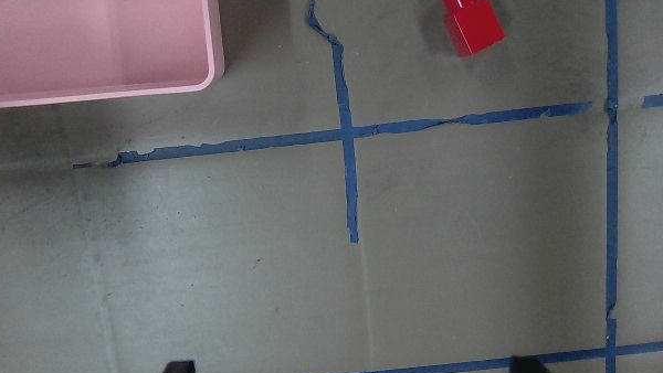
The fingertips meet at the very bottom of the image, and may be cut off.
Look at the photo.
> Euclidean distance, fingertips → the red block near 472,17?
34 centimetres.
